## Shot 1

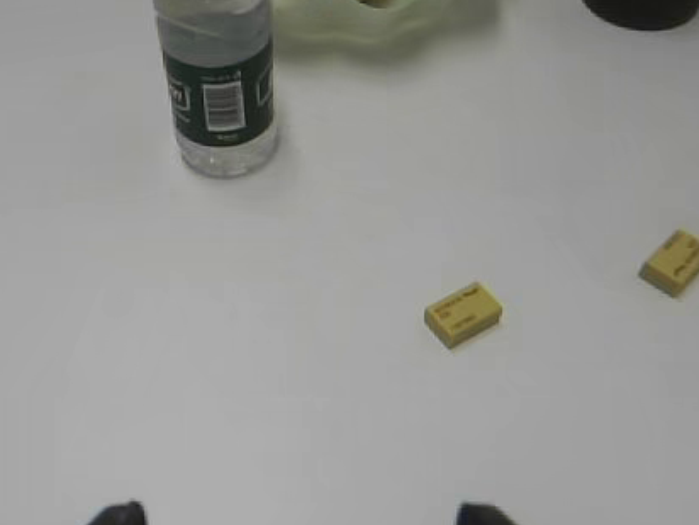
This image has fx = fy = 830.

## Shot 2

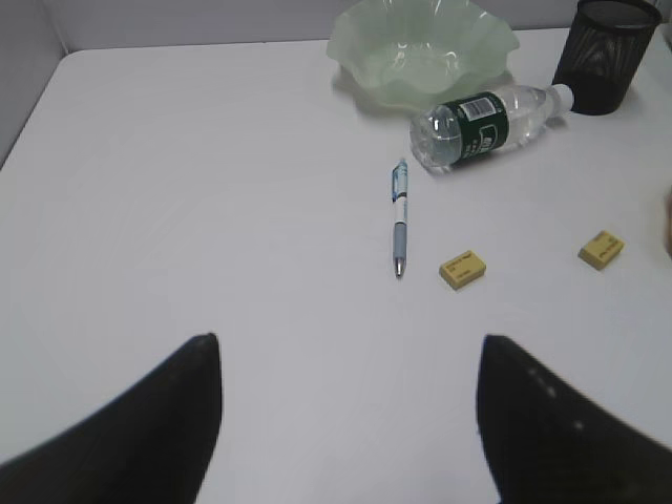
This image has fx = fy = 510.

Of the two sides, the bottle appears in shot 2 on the right.
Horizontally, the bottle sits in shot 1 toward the left.
